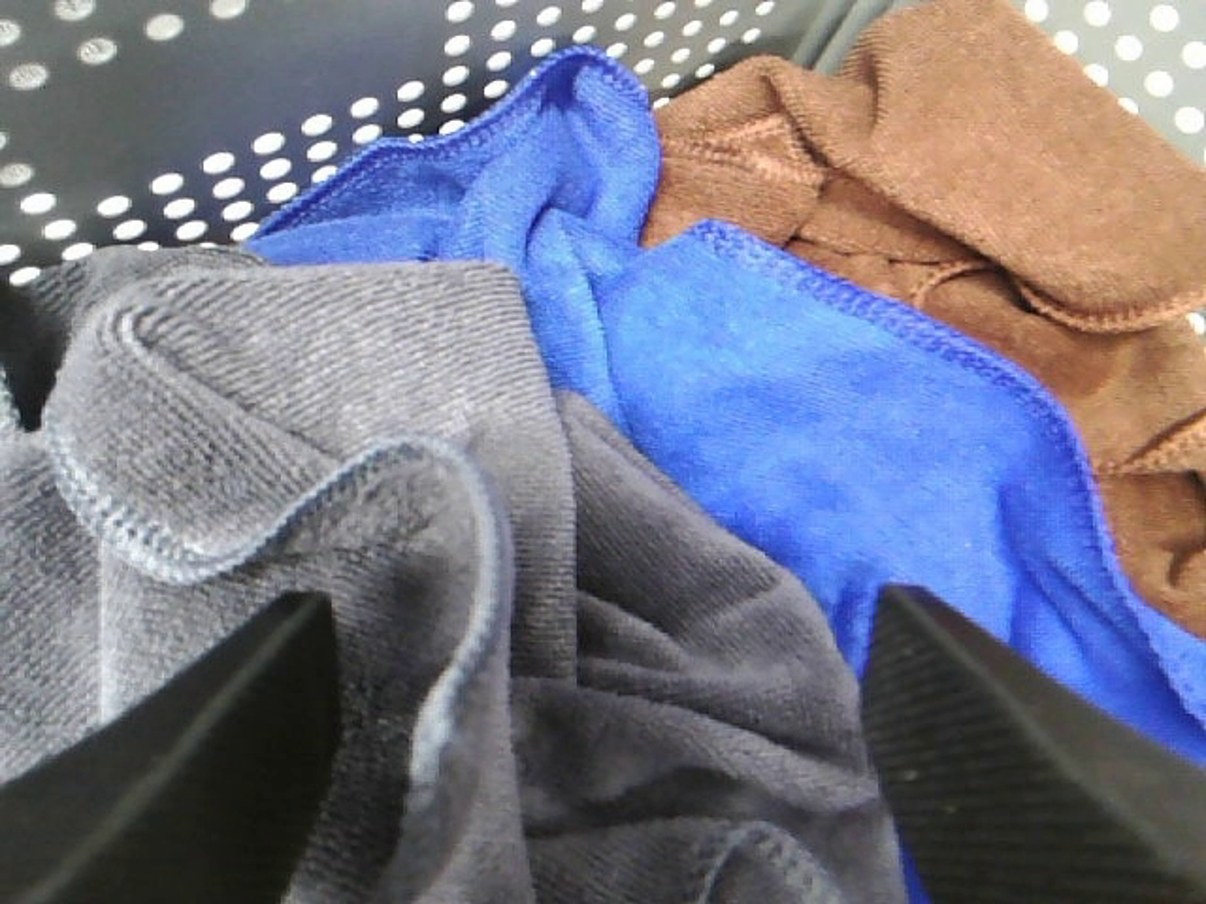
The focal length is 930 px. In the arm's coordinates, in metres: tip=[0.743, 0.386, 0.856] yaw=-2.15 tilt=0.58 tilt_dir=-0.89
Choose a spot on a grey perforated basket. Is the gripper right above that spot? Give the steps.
Grey perforated basket: pixel (161, 121)
Going straight down, the gripper lands at: (544, 637)
Error right in the image ≈ -0.069 m
Error up in the image ≈ 0.086 m
Image right, in the arm's axes = (cos(yaw), sin(yaw)) = (cos(-2.15), sin(-2.15)) = (-0.547, -0.837)
Image up, in the arm's axes = (-sin(yaw), cos(yaw)) = (0.837, -0.547)
Move = error right * image right + error up * image up = -0.069 * (-0.547, -0.837) + 0.086 * (0.837, -0.547) = (0.110, 0.011) m
Target = tip + move = (0.743, 0.386) + (0.110, 0.011) = (0.853, 0.397) m
Distance to move = sqrt(0.110^2 + 0.011^2) = 0.111 m
Lined up (within 0.02 m)? 0.111 >= 0.02, so no
